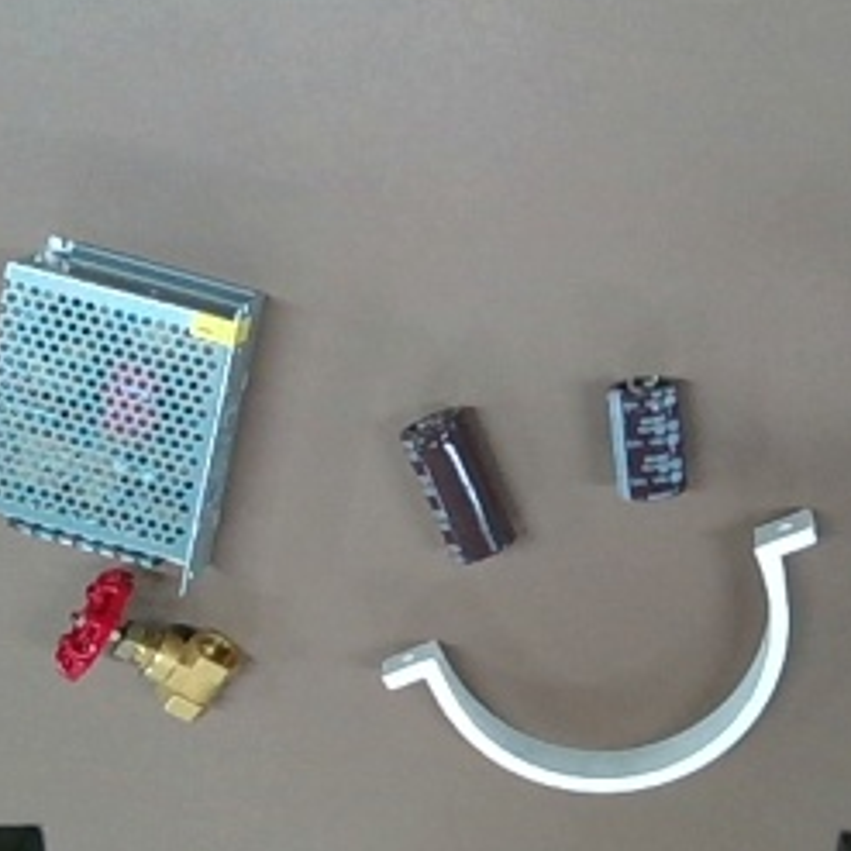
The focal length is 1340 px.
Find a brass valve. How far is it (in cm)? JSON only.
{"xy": [146, 656], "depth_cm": 59.7}
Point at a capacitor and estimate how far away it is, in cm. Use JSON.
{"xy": [463, 484], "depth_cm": 56.6}
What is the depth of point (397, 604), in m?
0.605
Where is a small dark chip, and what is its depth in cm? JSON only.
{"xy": [652, 435], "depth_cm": 55.0}
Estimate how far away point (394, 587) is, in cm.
60.3
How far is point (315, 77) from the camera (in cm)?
55.2
